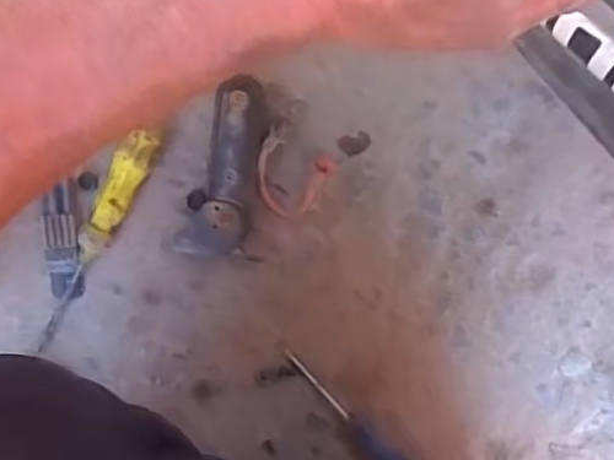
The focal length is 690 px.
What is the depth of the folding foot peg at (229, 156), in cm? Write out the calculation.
Opposite edges: (255, 79), (203, 256)
Physical span: about 13.9 cm
Span in the image = sqrt((255 - 203)^2 + (256 - 79)^2) = 184 px
Distance = focal length * physical span / span in the image = 690 * 13.9 / 184 = 52.1 cm
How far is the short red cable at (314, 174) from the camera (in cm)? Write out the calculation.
Opposite edges: (321, 154), (290, 219)
Physical span: about 5.5 cm
Span in the image = sqrt((321 - 290)^2 + (219 - 154)^2) = 72 px
Distance = focal length * physical span / span in the image = 690 * 5.5 / 72 = 52.7 cm
